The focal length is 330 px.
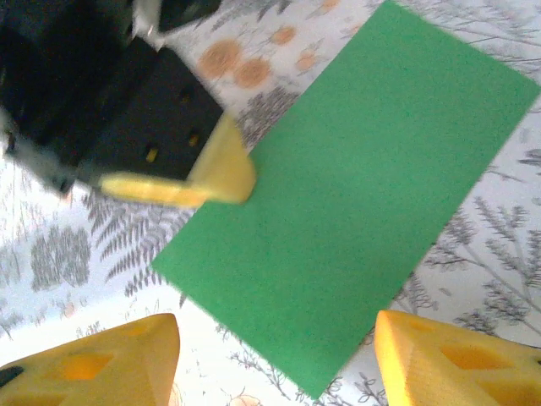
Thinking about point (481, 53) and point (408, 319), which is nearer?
point (408, 319)

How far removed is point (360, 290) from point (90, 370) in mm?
120

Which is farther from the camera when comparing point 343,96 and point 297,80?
point 297,80

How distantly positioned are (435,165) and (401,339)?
119 millimetres

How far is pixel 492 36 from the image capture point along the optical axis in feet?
0.630

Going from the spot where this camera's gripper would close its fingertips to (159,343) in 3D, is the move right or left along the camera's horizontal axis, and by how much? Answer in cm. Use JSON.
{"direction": "left", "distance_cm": 2.9}

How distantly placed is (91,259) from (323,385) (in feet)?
0.610

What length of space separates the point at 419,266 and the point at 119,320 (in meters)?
0.185

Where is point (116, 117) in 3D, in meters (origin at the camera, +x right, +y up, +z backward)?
(-0.056, 0.030, -0.117)

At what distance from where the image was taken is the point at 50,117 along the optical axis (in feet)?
0.362

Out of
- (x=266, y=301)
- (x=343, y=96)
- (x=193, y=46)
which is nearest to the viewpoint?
(x=266, y=301)

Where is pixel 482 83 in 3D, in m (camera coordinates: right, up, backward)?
(0.114, 0.065, -0.178)

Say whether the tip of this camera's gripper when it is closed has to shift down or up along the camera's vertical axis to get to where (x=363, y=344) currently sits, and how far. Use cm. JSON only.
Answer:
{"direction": "down", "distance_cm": 3.2}

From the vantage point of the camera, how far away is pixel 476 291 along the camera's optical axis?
0.486 ft

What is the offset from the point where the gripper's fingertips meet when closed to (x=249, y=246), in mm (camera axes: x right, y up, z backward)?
(-12, 15, -63)

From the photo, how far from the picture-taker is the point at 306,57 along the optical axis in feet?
0.784

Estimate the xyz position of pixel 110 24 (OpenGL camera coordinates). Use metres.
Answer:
(-0.056, 0.061, -0.112)

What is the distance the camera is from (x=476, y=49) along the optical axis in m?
0.185

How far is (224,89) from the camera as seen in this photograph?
0.258 m

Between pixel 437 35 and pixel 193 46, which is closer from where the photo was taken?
pixel 437 35

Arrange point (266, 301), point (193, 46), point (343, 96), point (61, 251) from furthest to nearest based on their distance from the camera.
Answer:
point (193, 46) > point (61, 251) > point (343, 96) > point (266, 301)

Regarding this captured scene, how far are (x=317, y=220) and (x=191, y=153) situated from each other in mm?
70

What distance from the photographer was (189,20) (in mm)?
177

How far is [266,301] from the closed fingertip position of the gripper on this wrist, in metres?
0.062

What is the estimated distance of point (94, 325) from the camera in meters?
0.219

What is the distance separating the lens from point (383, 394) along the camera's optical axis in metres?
0.146

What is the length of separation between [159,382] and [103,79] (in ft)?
0.344
